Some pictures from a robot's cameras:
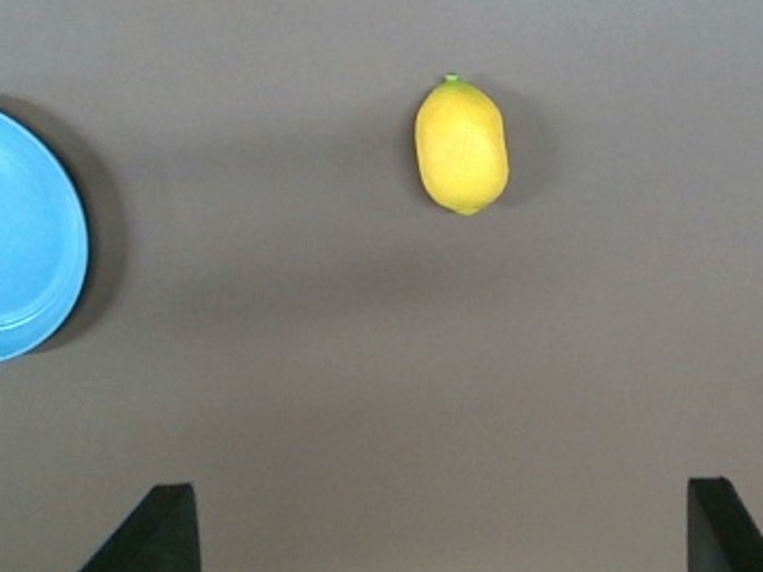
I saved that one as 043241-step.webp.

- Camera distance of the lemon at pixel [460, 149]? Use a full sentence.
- The estimated depth of the lemon at pixel [460, 149] from the camera is 54 centimetres.
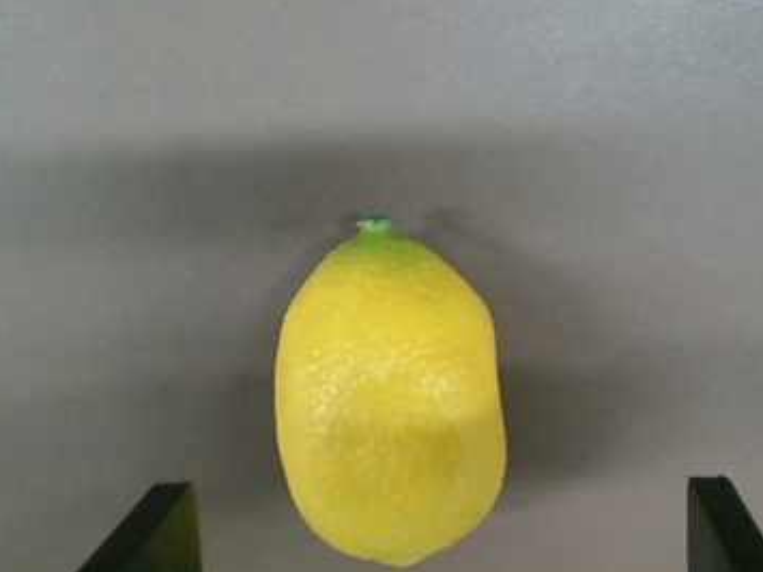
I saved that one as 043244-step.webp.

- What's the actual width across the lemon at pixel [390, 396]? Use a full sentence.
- The width across the lemon at pixel [390, 396] works out to 6 centimetres.
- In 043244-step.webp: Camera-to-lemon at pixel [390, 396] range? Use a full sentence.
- Measured from the camera, the lemon at pixel [390, 396] is 20 centimetres away.
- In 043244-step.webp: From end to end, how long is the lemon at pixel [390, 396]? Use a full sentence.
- Taking its longest dimension, the lemon at pixel [390, 396] measures about 9 centimetres.
